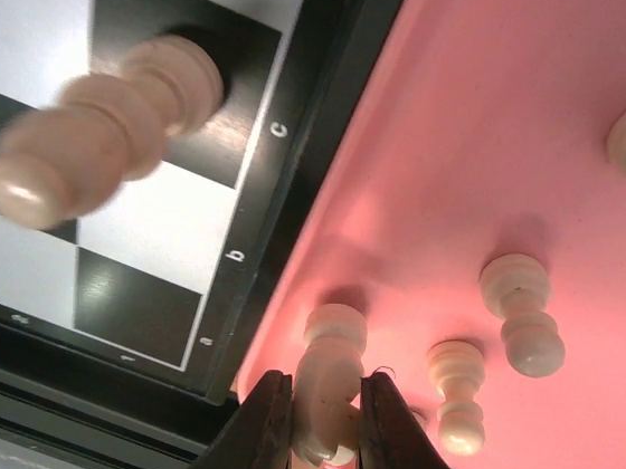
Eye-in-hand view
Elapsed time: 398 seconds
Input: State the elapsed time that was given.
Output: The elapsed time is 398 seconds.
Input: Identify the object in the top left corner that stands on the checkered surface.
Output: It is a pale wooden chess piece.
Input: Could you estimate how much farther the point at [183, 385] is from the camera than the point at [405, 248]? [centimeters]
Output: Just about 2.3cm.
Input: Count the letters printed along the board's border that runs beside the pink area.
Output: Three letters
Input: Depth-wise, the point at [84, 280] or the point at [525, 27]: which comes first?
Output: the point at [525, 27]
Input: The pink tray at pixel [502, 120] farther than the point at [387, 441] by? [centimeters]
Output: It's 2.4cm farther away.
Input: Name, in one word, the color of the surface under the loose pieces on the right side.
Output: Pink
